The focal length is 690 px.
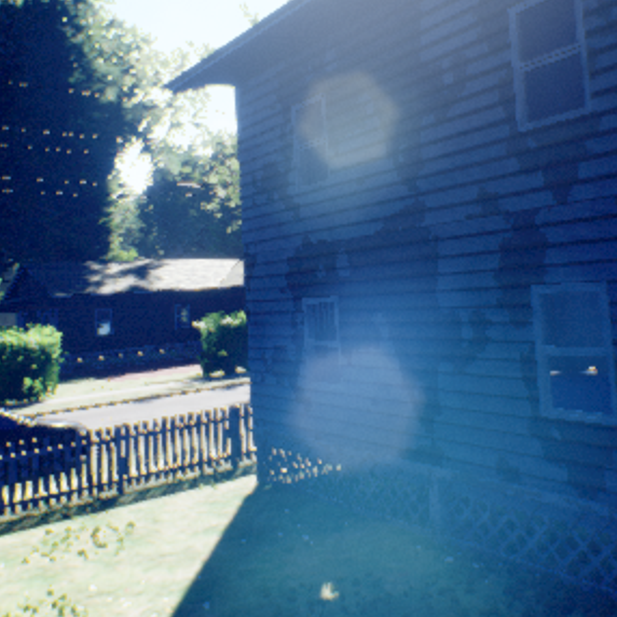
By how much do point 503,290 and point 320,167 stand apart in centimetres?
492

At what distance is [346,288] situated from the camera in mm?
11428

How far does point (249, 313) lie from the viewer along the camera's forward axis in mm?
14130

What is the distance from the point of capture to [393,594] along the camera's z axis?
8576 millimetres

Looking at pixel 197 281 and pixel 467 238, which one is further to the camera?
pixel 197 281

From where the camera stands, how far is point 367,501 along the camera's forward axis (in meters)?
12.3

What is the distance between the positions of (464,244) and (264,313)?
5425 millimetres

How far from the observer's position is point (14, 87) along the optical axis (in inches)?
2090

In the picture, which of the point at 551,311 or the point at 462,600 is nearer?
the point at 462,600

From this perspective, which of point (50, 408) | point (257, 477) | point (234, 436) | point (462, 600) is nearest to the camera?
point (462, 600)

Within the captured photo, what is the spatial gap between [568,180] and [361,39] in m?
4.58

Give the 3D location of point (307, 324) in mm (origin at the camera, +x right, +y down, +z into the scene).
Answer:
(15, 238, 12420)

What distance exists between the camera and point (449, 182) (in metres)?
9.33

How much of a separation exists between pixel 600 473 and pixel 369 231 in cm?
490

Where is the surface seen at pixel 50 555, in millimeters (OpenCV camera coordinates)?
(-3800, 3617, 10977)

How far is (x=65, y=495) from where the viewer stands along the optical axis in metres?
14.0

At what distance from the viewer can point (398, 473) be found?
10.8m

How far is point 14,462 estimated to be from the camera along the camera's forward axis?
1315 cm

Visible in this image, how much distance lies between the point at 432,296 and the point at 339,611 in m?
4.17

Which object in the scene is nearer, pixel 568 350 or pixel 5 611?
pixel 568 350

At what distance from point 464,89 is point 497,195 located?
1562 millimetres

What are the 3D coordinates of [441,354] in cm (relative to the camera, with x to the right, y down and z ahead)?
(189, 62, 973)

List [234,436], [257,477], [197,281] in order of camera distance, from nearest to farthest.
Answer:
[257,477], [234,436], [197,281]
